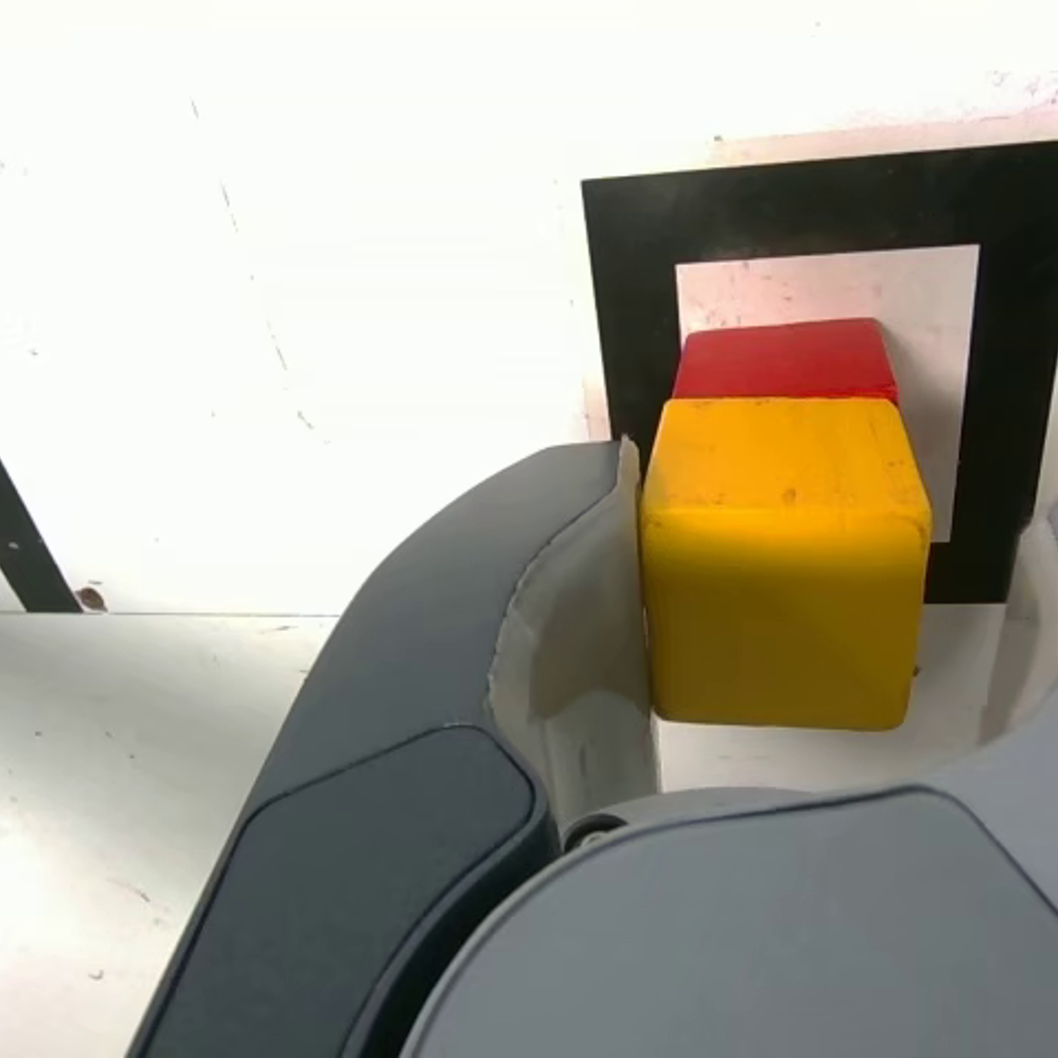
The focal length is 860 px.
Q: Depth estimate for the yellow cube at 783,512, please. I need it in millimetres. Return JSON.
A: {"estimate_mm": 116}
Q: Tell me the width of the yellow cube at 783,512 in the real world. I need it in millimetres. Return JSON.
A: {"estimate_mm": 38}
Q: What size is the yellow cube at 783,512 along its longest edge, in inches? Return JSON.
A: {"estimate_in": 2.1}
